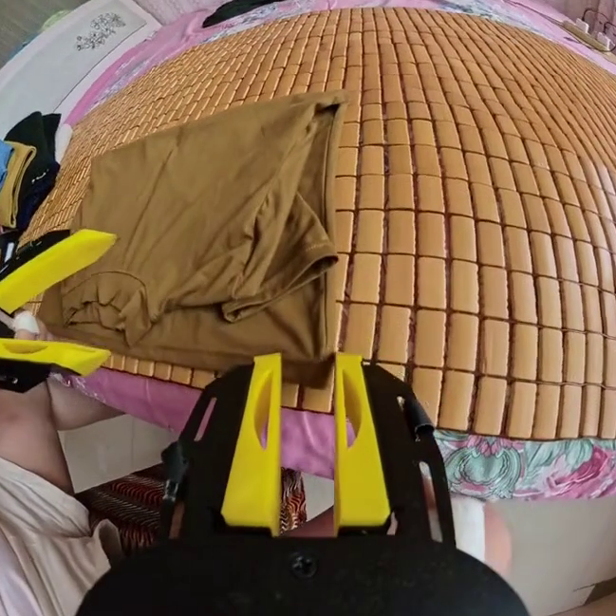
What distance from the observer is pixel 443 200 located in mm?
204

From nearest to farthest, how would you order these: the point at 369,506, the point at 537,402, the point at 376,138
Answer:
the point at 369,506 → the point at 537,402 → the point at 376,138

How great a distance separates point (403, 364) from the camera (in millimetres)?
177

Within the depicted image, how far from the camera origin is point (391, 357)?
0.587 ft

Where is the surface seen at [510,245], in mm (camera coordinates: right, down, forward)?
(162, -58, 181)

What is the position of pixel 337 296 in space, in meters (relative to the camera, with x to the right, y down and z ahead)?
(0.022, -0.009, 0.203)

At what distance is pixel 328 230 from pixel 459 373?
0.149 meters

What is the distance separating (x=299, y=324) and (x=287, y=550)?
0.166m

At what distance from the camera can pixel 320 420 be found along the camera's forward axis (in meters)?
0.183

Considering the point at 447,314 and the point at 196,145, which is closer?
the point at 447,314

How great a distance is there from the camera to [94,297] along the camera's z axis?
10.77 inches

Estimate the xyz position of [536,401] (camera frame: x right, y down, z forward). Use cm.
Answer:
(16.8, 6.0, 14.4)

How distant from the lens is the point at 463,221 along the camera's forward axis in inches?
7.69

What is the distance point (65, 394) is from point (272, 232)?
1.842ft

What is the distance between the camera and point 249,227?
23.6cm

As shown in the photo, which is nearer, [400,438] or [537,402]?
[400,438]

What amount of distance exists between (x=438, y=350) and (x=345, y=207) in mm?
140

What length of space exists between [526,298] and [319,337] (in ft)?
0.541

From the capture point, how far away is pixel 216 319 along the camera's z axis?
0.733 feet

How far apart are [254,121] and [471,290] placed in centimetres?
30.4

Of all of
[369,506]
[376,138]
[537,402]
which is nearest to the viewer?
[369,506]

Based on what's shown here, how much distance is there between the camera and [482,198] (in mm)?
197

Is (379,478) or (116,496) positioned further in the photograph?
(116,496)
